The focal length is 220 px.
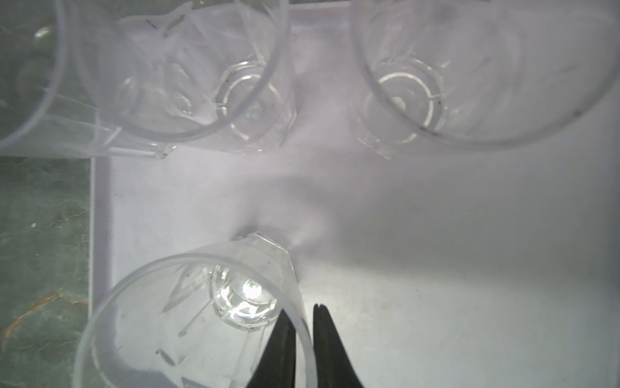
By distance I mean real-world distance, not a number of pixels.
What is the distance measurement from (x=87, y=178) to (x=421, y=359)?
295mm

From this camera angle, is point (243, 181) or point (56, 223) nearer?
point (243, 181)

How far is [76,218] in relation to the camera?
0.610 feet

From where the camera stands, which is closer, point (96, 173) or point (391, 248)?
point (391, 248)

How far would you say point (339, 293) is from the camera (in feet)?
0.527

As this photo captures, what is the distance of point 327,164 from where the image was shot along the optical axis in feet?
0.525

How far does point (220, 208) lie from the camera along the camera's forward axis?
0.168 metres

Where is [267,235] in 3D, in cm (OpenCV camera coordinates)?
(-2.7, 3.1, 16.5)

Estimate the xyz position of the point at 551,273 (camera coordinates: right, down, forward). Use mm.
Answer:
(165, 50, 144)

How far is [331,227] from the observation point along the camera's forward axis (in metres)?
0.160

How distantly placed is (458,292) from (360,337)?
75 millimetres

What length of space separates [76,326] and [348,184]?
0.842 ft

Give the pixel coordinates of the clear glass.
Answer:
(188,318)

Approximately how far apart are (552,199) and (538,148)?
0.032 meters

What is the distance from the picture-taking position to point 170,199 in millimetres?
173

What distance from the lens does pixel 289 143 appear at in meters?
0.163

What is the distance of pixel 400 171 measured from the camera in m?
0.155
